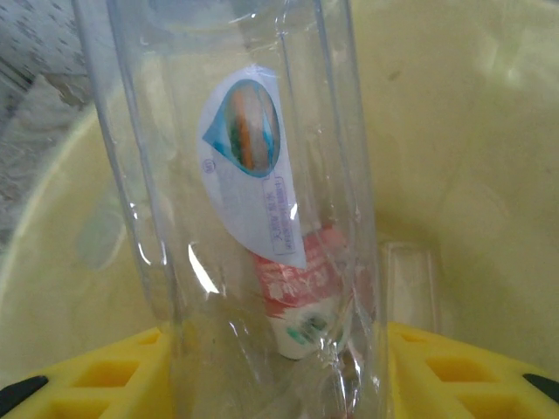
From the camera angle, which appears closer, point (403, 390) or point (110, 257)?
point (403, 390)

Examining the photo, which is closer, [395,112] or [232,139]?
[232,139]

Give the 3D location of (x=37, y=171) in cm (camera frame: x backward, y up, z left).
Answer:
(-58.6, 6.7, 42.2)

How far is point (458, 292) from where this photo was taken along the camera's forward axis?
1.032 ft

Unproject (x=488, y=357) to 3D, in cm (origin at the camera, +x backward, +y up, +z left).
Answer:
(-6.9, -3.0, -4.2)

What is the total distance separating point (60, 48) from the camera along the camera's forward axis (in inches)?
23.25

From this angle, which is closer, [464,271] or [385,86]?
[385,86]

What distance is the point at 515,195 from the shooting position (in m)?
0.214

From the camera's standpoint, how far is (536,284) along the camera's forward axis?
221mm

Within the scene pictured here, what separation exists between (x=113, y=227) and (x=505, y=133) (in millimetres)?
225

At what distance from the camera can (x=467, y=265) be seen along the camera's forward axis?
290mm

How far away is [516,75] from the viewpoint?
16.3cm

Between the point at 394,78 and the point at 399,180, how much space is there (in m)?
0.109

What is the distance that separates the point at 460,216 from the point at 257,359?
0.240 meters

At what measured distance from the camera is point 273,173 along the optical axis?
0.271 ft

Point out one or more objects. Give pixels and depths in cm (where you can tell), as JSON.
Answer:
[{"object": "clear bottle", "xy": [253, 174]}, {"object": "red-labelled bottle", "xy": [301, 297], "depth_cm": 8.6}]

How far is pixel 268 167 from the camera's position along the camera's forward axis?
0.270ft

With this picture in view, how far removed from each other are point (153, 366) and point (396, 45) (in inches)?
7.41
